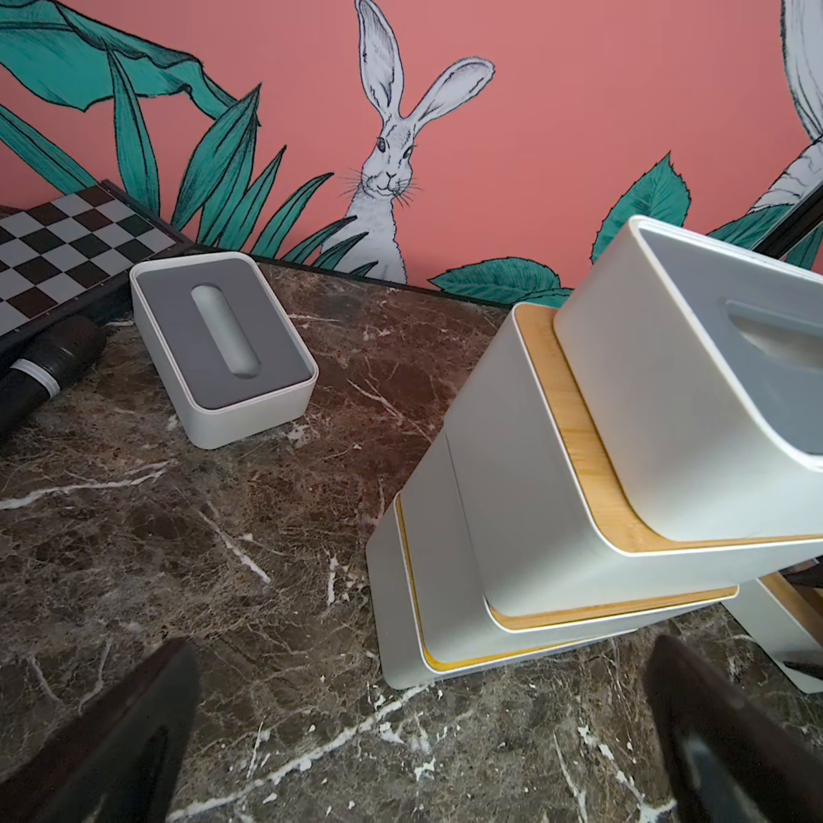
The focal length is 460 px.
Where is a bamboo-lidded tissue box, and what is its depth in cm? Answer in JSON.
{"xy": [773, 424], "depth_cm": 14.5}
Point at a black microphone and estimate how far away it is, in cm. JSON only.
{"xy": [65, 350], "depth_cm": 39.8}
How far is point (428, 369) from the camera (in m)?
0.60
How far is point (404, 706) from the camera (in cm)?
37.5
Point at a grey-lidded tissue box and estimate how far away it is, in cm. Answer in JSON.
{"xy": [239, 372], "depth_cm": 43.4}
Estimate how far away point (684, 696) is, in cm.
8.2
